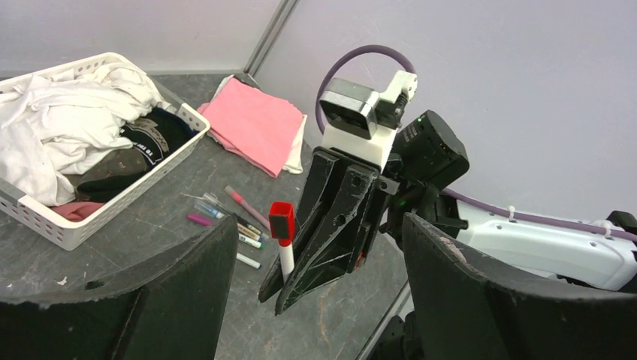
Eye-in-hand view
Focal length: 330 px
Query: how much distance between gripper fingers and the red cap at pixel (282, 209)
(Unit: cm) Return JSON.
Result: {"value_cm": 5.5}
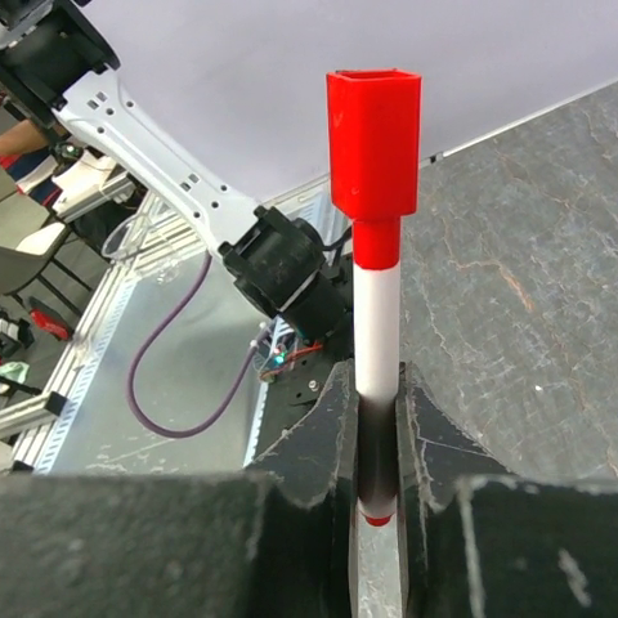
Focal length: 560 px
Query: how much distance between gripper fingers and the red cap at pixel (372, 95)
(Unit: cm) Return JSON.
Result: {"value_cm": 8.0}
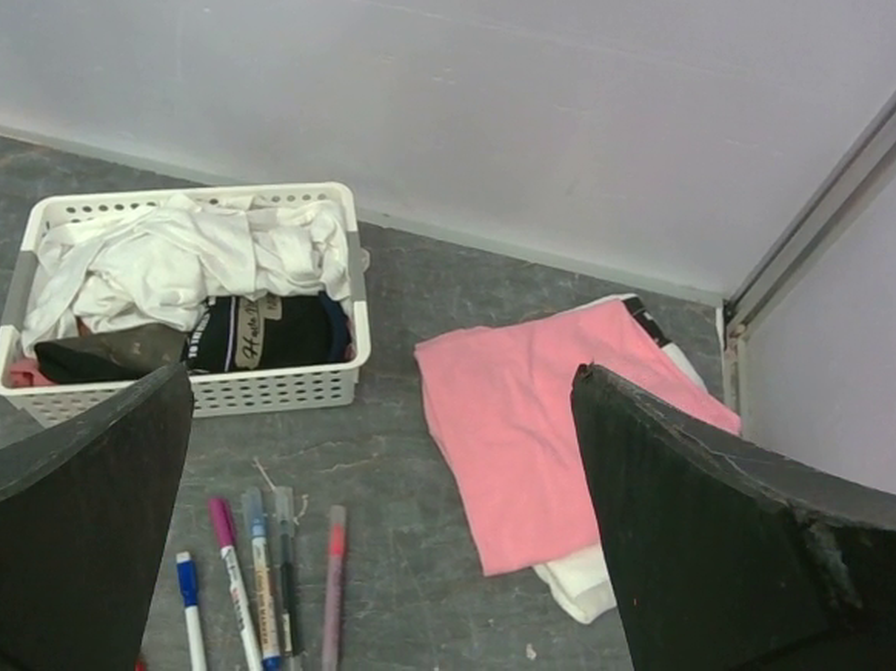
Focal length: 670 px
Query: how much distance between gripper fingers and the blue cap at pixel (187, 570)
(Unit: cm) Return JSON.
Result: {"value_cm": 42.2}
